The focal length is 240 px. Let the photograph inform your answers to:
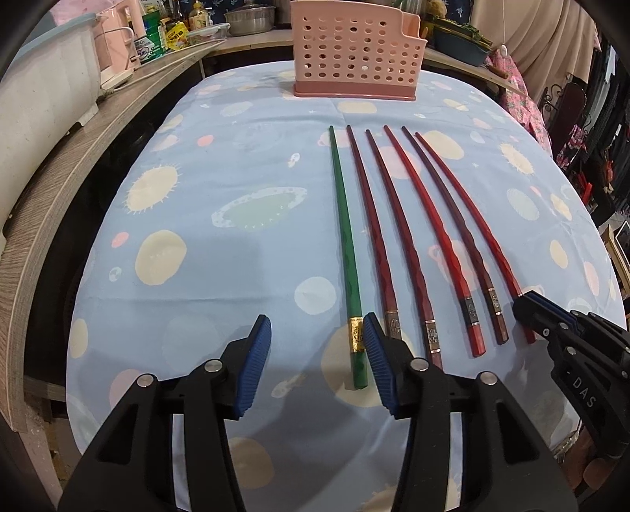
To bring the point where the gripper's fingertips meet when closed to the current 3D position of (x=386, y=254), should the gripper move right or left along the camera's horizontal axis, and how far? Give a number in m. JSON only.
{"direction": "right", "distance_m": 0.047}

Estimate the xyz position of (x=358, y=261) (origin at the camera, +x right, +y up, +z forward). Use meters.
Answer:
(0.028, -0.004, 0.154)

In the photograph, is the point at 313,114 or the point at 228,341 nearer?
the point at 228,341

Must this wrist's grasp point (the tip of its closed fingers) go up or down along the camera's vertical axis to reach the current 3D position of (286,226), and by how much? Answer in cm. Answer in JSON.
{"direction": "up", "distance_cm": 5.5}

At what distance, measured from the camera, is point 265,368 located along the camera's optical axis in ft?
0.395

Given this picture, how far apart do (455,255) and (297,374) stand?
0.135 metres

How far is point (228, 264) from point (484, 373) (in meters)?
0.153

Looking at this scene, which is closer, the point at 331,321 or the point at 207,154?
the point at 331,321

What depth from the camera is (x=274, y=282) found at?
5.78 inches

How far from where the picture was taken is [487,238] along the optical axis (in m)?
0.163

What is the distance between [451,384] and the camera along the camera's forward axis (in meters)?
0.067

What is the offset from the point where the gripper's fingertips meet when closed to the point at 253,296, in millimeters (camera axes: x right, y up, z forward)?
(-37, 10, 11)

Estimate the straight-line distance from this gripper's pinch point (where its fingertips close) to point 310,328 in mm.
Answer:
7

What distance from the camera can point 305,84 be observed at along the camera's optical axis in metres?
0.271

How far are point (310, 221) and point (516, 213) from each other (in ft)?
0.689

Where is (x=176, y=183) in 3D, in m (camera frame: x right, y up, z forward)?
(-0.131, 0.068, 0.195)

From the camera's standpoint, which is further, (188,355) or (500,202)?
(500,202)

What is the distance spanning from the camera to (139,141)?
24.6 centimetres

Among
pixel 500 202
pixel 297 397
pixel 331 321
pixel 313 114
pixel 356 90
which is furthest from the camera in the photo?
pixel 356 90

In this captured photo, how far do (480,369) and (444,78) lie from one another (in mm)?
612

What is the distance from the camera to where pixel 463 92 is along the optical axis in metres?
0.358

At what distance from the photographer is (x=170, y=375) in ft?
0.373

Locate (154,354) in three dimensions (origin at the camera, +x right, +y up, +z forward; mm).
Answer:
(-102, -63, 119)

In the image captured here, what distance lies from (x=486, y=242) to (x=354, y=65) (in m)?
0.270

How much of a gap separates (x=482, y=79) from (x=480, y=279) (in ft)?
3.106

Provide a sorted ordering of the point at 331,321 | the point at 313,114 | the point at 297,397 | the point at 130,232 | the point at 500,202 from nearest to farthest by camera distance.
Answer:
1. the point at 297,397
2. the point at 331,321
3. the point at 130,232
4. the point at 500,202
5. the point at 313,114

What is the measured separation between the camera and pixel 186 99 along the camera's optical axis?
0.306 meters
